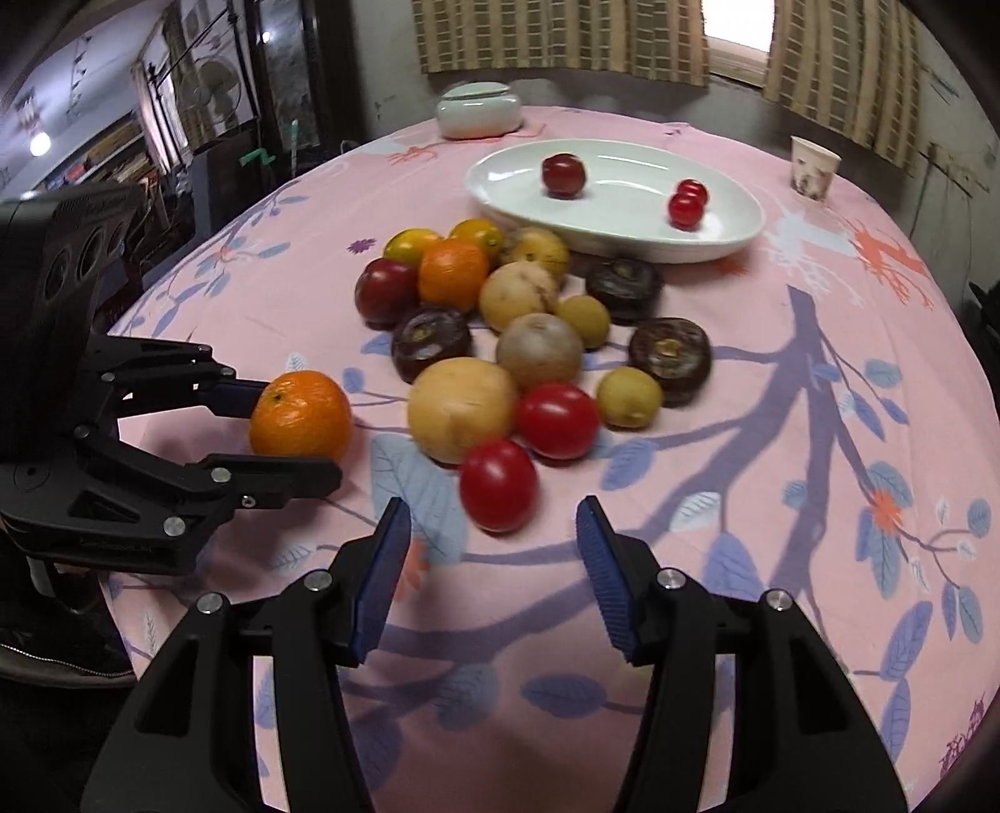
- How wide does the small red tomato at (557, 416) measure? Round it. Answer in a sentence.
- The width across the small red tomato at (557, 416) works out to 3 cm.
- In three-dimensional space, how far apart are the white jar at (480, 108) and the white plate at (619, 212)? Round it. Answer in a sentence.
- In the real scene, the white jar at (480, 108) and the white plate at (619, 212) are separated by 35 cm, point to point.
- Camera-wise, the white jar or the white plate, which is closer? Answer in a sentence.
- Comparing the white jar and the white plate, the smaller distance from the camera belongs to the white plate.
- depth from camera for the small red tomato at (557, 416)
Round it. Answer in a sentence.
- Looking through the camera, the small red tomato at (557, 416) is about 14 cm away.
